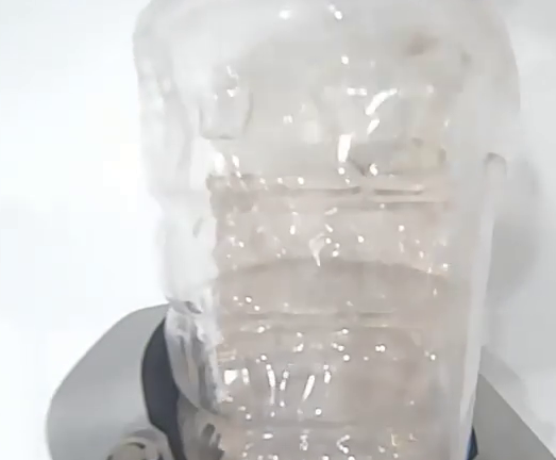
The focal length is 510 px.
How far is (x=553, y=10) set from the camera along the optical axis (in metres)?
0.140

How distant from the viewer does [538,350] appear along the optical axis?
146 mm

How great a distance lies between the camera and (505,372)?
15.0 centimetres

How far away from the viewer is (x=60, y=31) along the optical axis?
0.155 meters

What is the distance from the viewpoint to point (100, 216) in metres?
0.157

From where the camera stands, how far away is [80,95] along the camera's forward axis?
0.510 feet

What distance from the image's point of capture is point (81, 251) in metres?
0.158

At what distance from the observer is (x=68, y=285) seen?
0.159 m

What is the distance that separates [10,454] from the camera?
0.544 feet
